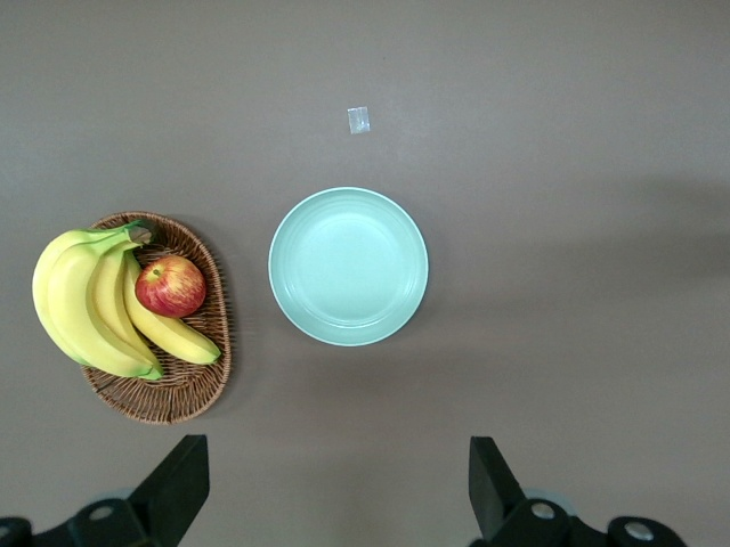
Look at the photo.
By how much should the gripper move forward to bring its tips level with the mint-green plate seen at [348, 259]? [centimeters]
Roughly 40.6 centimeters.
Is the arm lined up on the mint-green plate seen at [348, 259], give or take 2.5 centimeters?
no
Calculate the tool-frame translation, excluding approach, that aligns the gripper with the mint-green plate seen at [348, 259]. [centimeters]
Left 1.6 centimeters, up 5.2 centimeters.
